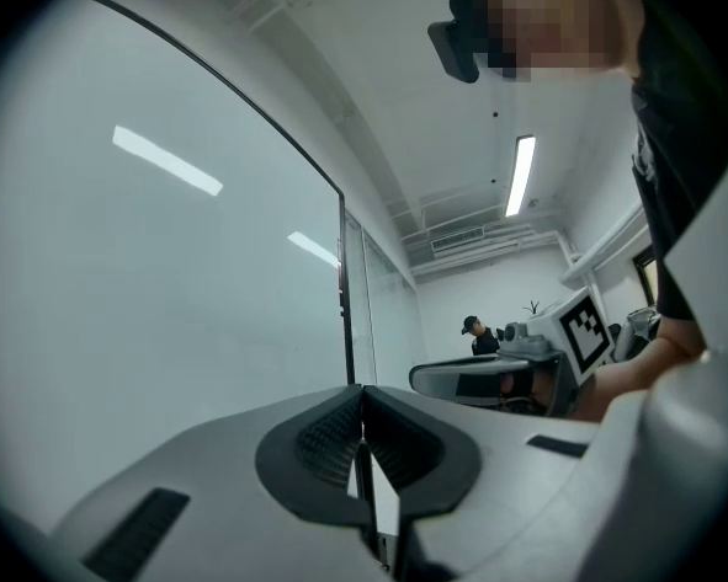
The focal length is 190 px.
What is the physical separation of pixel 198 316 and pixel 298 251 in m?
0.172

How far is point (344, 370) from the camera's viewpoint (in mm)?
302

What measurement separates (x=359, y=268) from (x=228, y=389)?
1333 mm

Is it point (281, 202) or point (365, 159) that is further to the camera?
point (365, 159)

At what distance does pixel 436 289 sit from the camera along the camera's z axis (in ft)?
11.252

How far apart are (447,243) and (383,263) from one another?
1663 mm

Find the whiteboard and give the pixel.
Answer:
(154, 324)

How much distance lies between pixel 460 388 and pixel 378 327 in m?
1.380

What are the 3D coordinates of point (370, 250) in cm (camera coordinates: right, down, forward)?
(5.9, -39.3, 176.3)

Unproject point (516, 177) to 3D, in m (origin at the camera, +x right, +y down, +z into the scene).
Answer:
(1.737, -1.300, 1.574)

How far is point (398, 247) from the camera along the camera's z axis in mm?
2840

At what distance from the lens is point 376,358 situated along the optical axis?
133.3 cm

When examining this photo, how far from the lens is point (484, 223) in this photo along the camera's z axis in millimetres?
3037

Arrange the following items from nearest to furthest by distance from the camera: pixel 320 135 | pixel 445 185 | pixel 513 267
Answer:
pixel 320 135
pixel 445 185
pixel 513 267

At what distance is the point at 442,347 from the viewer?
118.82 inches

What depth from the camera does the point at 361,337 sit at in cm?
122.7

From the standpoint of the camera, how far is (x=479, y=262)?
324.4cm

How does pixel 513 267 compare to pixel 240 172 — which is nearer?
pixel 240 172
